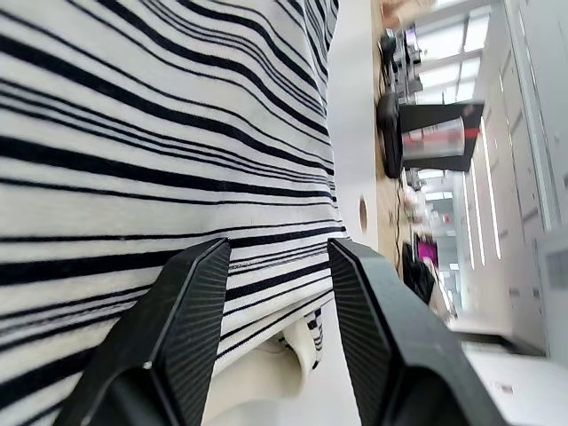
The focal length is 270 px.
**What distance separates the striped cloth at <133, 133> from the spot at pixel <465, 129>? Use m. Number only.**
0.833

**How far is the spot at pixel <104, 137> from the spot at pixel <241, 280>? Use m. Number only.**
0.072

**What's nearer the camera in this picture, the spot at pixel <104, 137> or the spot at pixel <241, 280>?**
spot at pixel <104, 137>

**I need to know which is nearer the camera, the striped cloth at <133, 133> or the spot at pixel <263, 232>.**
striped cloth at <133, 133>

